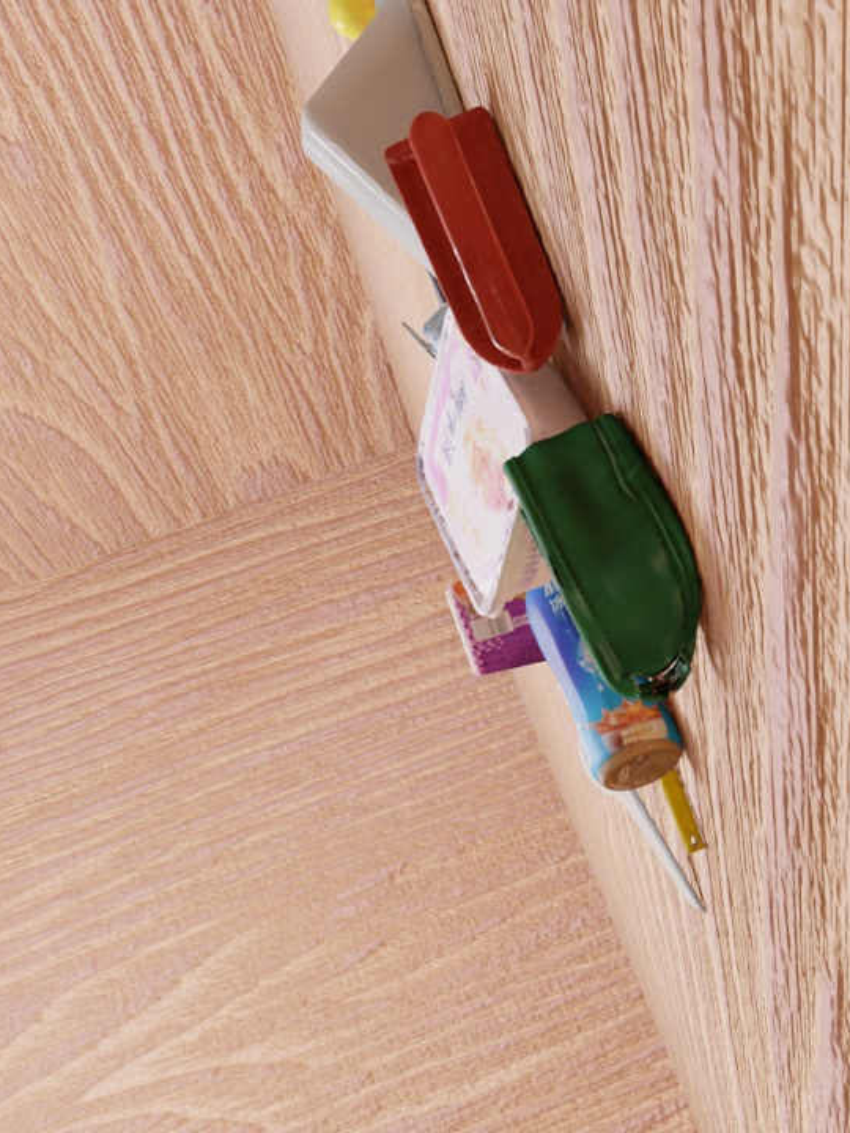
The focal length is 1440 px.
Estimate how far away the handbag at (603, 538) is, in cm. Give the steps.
Edge pixels: (563, 431), (681, 687)
Actual size across the view ≈ 14.7 cm
Size in pixels = √((681 - 563)² + (687 - 431)²) = 282 px
Distance = focal length × actual size / size in pixels = 1440 × 14.7 / 282 = 75.1 cm
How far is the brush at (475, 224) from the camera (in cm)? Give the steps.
Edge pixels: (427, 111), (532, 372)
Actual size across the view ≈ 15.3 cm
Size in pixels = √((532 - 427)² + (372 - 111)²) = 281 px
Distance = focal length × actual size / size in pixels = 1440 × 15.3 / 281 = 78.4 cm
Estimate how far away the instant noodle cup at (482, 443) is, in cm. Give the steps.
Edge pixels: (443, 311), (494, 617)
Actual size across the view ≈ 18.9 cm
Size in pixels = √((494 - 443)² + (617 - 311)²) = 310 px
Distance = focal length × actual size / size in pixels = 1440 × 18.9 / 310 = 87.8 cm
